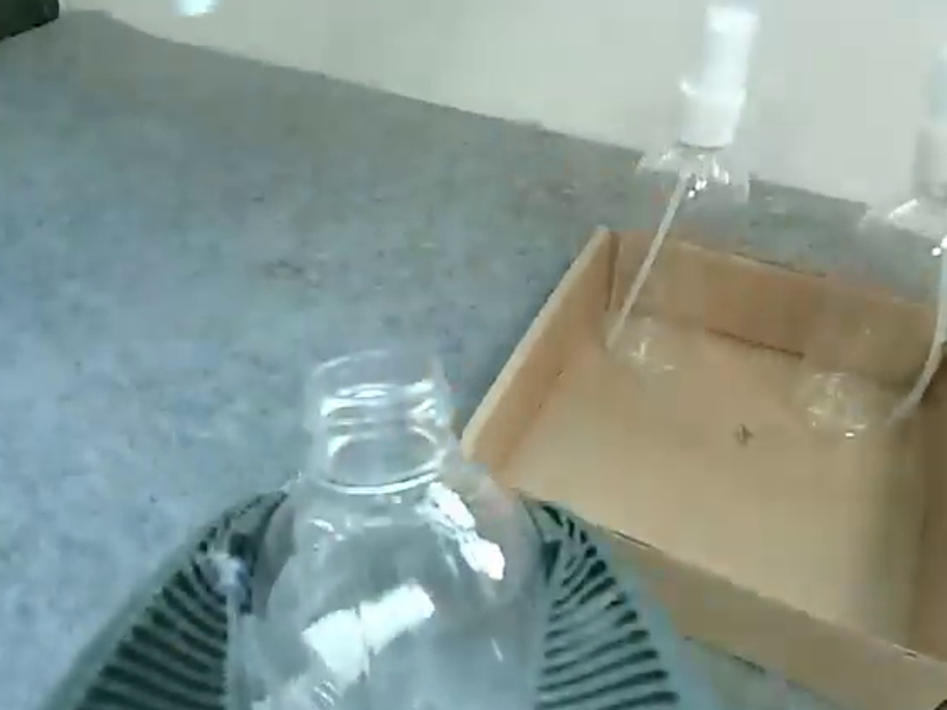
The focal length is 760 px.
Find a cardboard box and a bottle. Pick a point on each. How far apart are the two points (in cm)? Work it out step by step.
Cardboard box: at (788, 544), depth: about 25.9 cm
Bottle: at (690, 187), depth: about 26.5 cm
Offset in the image plane: about 12.7 cm
Depth offset = 26.5 - 25.9 = 0.6 cm
Straight-line distance = sqrt(offset in the image plane^2 + depth offset^2) = sqrt(12.7^2 + 0.6^2) = 12.7 cm
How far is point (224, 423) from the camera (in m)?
0.311
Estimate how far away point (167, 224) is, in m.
0.421
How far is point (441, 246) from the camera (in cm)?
39.5
